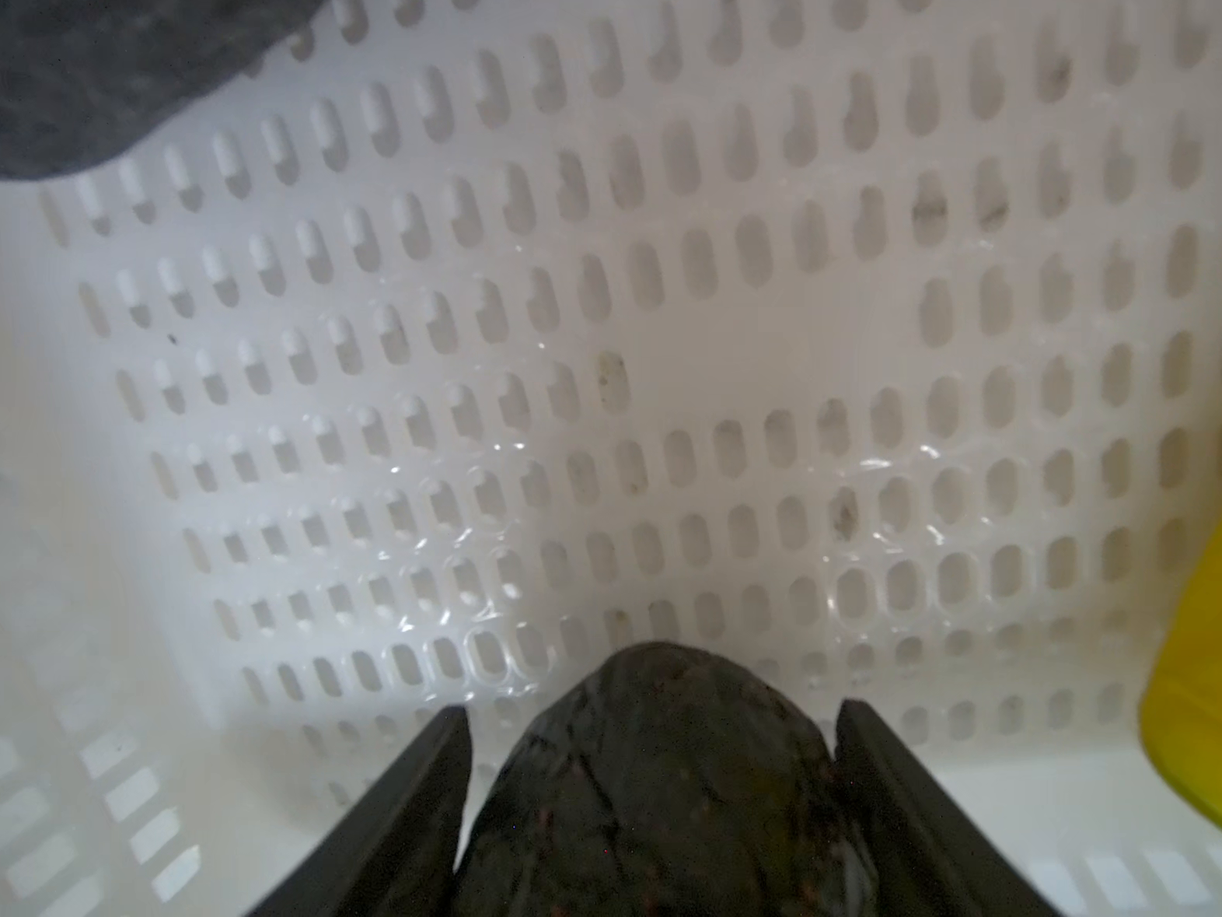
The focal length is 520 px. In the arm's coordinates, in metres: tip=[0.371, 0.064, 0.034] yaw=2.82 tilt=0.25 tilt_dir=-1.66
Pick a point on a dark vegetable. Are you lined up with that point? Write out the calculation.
Dark vegetable: pixel (661, 802)
Where the gripper would land: (652, 666)
Gap right in the image ~ 0.003 m
Gap up in the image ~ 0.011 m, ignoring height (the point only appears below the landing spot because of the viewpoint)
Image right, in the arm's axes = (cos(yaw), sin(yaw)) = (cos(2.82), sin(2.82)) = (-0.949, 0.316)
Image up, in the arm's axes = (-sin(yaw), cos(yaw)) = (-0.316, -0.949)
Move = gap right * image right + gap up * image up = 0.003 * (-0.949, 0.316) + 0.011 * (-0.316, -0.949) = (-0.006, -0.009) m
Target = tip + move = (0.371, 0.064) + (-0.006, -0.009) = (0.365, 0.055) m
Length of the move = sqrt((-0.006)**2 + (-0.009)**2) = 0.011 m
Lined up (within 0.02 m)? 0.011 < 0.02, so yes
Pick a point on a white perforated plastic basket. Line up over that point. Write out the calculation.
White perforated plastic basket: pixel (781, 325)
Where the gripper would land: (652, 666)
Gap right in the image ~ 0.023 m
Gap up in the image ~ 0.068 m
Image right, in the arm's axes = (cos(yaw), sin(yaw)) = (cos(2.82), sin(2.82)) = (-0.949, 0.316)
Image up, in the arm's axes = (-sin(yaw), cos(yaw)) = (-0.316, -0.949)
Move = gap right * image right + gap up * image up = 0.023 * (-0.949, 0.316) + 0.068 * (-0.316, -0.949) = (-0.043, -0.057) m
Target = tip + move = (0.371, 0.064) + (-0.043, -0.057) = (0.328, 0.007) m
Length of the move = sqrt((-0.043)**2 + (-0.057)**2) = 0.071 m
Lined up before the move (within 0.02 m)? 0.071 >= 0.02, so no
